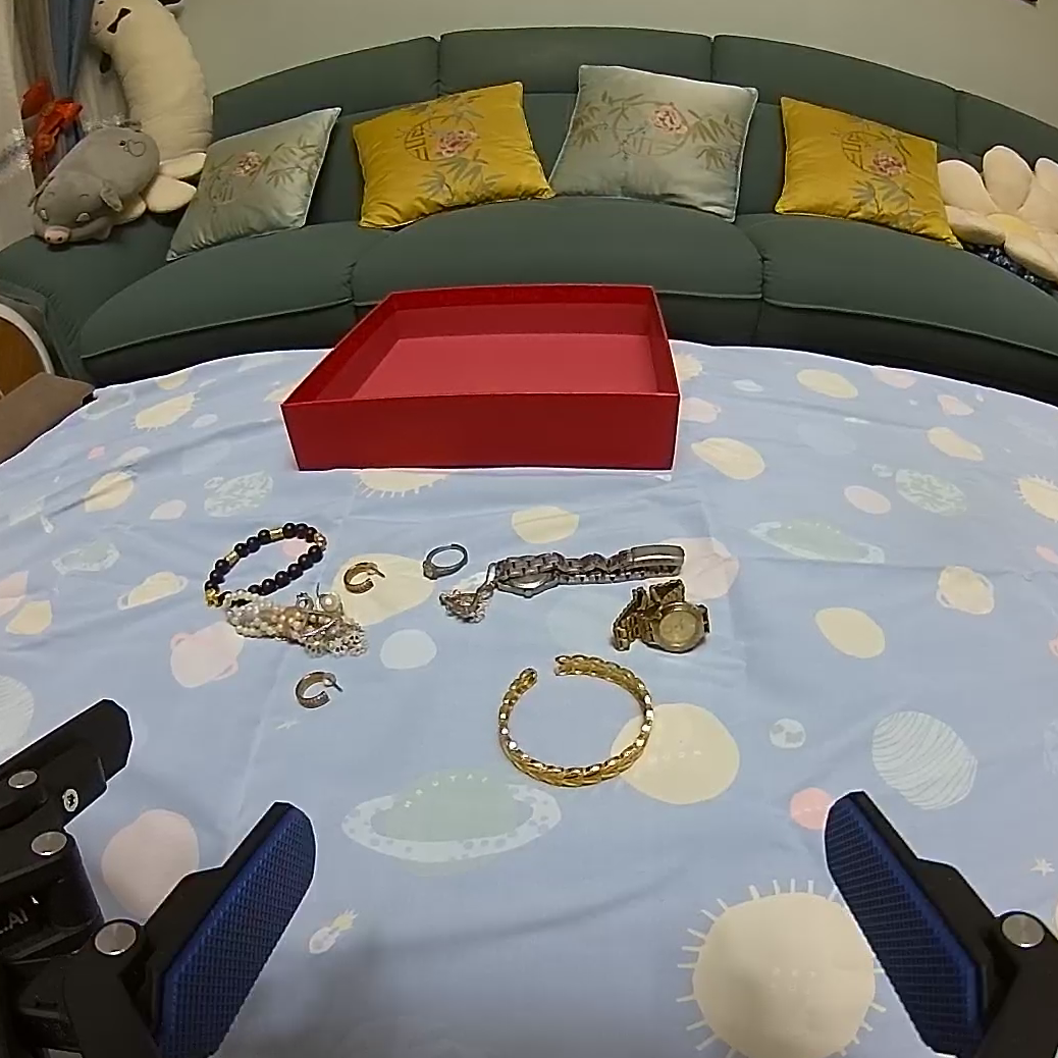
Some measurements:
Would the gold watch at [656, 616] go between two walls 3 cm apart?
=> Nope.
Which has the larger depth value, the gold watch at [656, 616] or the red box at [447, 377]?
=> The red box.
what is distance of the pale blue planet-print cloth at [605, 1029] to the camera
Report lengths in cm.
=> 15.8 cm.
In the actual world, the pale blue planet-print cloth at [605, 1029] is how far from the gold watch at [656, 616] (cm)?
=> 17.4 cm.
